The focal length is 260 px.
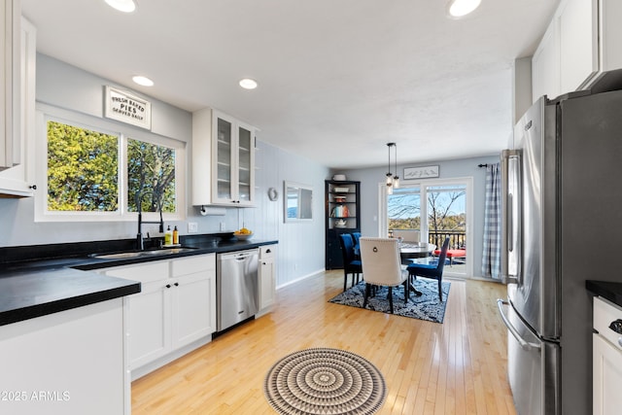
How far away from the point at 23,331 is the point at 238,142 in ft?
8.89

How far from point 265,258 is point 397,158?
3.47m

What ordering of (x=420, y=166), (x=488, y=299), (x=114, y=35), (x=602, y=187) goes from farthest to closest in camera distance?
(x=420, y=166) → (x=488, y=299) → (x=114, y=35) → (x=602, y=187)

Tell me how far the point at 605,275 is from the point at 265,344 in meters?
2.44

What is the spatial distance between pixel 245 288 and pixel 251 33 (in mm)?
2380

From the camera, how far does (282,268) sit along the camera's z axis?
14.8ft

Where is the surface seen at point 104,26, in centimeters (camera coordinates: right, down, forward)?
(-130, -114, 166)

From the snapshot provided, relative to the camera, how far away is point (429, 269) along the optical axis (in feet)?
12.0

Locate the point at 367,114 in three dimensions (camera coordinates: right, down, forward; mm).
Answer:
(661, -1084, 3055)

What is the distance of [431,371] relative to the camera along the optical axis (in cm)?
210

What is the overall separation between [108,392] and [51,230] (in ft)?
5.22

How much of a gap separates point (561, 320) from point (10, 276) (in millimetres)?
2614

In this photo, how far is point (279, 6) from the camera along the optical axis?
149cm

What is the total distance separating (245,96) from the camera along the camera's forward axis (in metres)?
2.65

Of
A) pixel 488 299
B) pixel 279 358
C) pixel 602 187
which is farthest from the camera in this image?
pixel 488 299

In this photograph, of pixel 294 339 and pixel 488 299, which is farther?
pixel 488 299

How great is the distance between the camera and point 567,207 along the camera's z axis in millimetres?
1165

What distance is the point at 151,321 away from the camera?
205 centimetres

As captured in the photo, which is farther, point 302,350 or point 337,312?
point 337,312

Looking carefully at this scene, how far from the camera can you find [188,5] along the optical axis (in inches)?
58.8

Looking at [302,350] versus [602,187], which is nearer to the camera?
[602,187]

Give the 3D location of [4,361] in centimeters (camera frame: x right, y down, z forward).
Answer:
(-93, 47, 80)

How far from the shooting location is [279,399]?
70.0 inches
